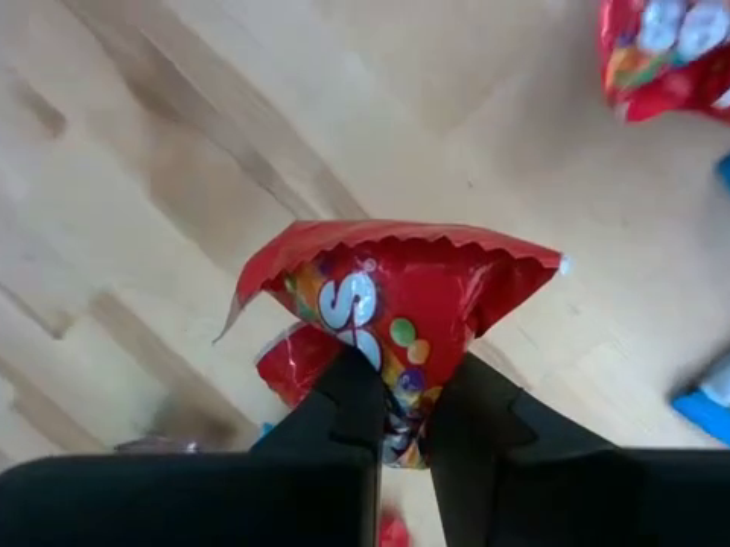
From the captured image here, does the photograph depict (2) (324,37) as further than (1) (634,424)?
No

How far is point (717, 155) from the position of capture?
5.20 inches

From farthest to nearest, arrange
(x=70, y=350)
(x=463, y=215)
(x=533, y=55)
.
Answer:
(x=70, y=350) → (x=463, y=215) → (x=533, y=55)

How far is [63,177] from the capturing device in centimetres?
18.2

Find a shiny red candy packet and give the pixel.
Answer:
(391,297)

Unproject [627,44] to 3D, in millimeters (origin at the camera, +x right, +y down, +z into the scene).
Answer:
(60, -53, 112)

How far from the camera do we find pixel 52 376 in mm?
224

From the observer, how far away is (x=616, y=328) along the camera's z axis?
0.157 metres

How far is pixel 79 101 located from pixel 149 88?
2.8 centimetres

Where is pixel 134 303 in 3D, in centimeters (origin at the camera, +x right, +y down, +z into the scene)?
(-9.2, 1.2, 19.7)

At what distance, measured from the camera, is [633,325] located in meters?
0.155

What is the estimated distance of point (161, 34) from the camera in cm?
15.4

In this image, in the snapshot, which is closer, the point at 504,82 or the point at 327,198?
the point at 504,82

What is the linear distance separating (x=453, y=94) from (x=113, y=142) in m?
0.118

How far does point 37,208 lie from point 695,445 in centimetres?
25.5

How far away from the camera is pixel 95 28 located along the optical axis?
15.8 cm

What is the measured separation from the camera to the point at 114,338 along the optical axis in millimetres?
206

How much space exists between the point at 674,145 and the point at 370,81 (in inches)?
3.41
